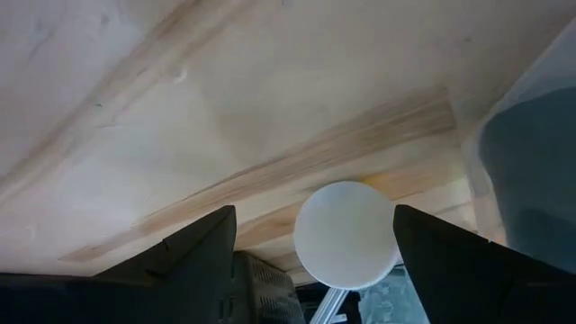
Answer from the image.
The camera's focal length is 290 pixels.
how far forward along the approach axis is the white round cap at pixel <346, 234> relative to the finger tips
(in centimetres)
0.8

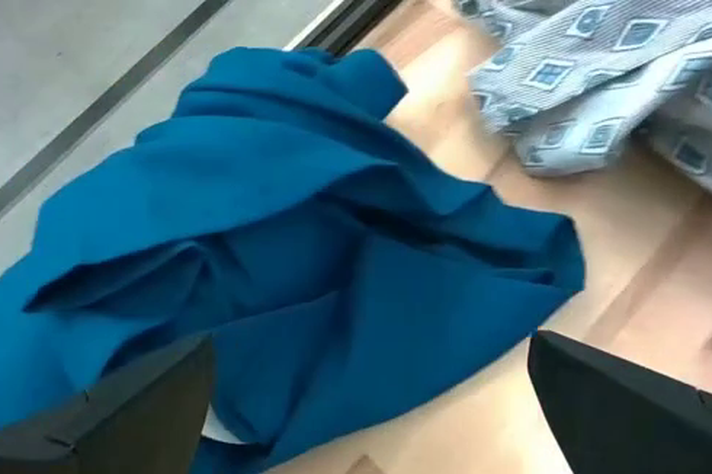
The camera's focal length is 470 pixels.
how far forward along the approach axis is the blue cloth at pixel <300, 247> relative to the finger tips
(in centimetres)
12.2

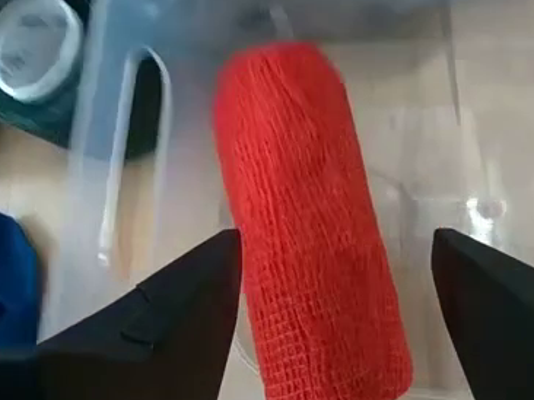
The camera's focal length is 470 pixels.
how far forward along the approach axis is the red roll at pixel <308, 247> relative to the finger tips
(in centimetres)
0.6

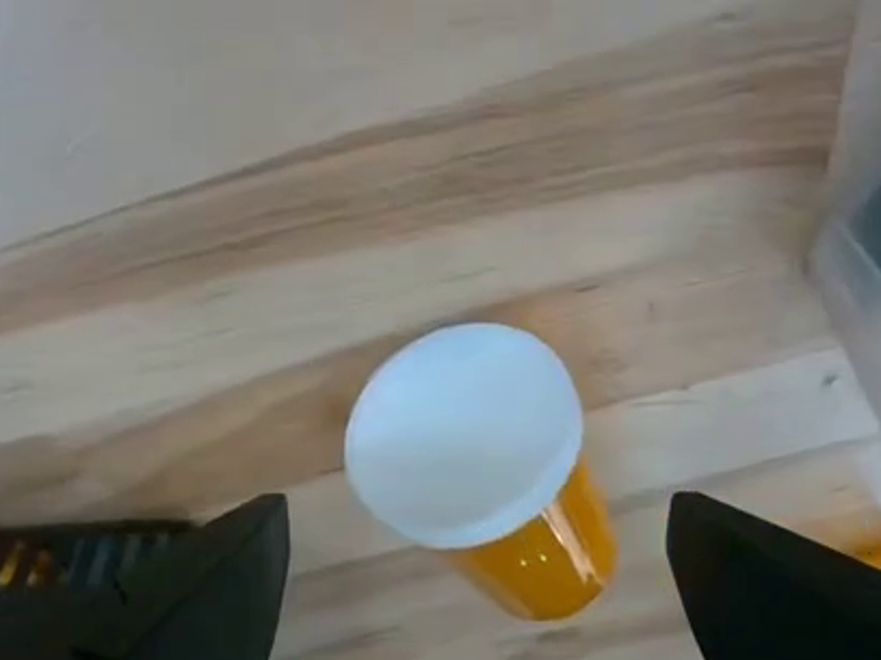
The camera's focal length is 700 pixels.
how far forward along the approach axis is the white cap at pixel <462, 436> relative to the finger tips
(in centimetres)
2.0

